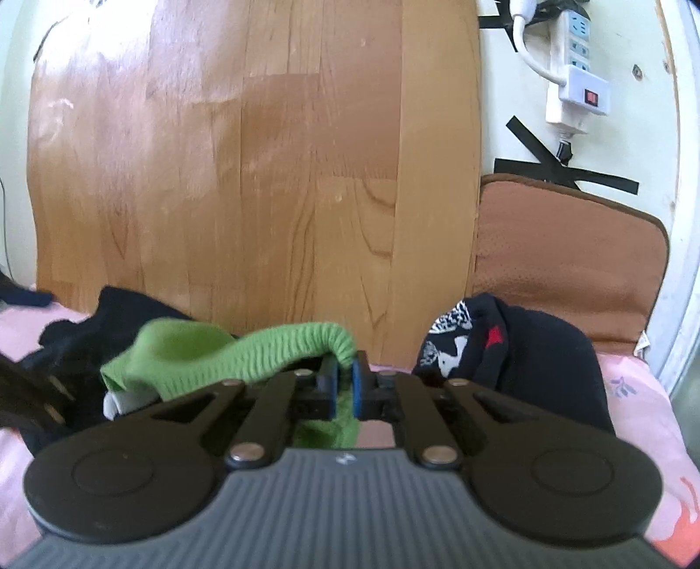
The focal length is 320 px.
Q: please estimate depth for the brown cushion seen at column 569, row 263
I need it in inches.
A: 13.8 in
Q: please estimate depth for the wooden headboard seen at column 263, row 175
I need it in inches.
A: 15.0 in
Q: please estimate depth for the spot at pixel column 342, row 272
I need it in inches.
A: 16.3 in
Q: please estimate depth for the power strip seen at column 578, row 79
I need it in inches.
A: 9.5 in
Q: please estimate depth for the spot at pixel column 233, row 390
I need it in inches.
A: 3.3 in
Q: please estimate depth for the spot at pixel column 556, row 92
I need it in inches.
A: 10.0 in
